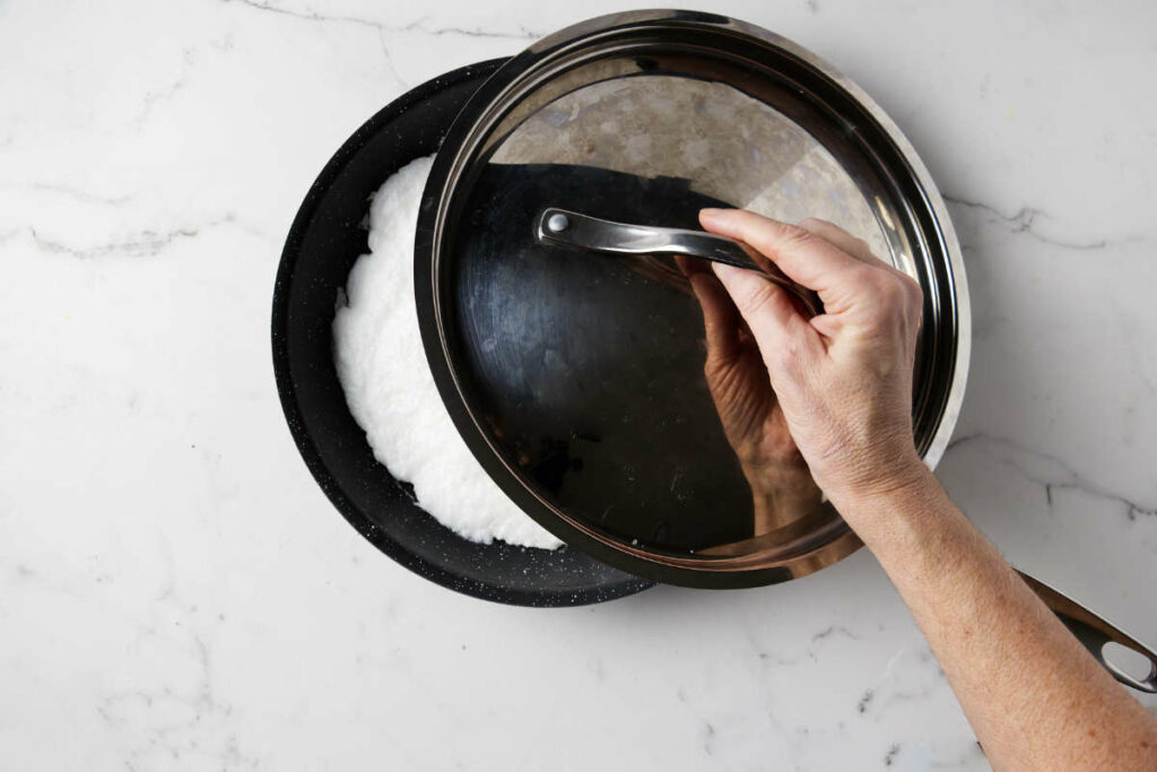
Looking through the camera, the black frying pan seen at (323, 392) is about 55.7 cm away.
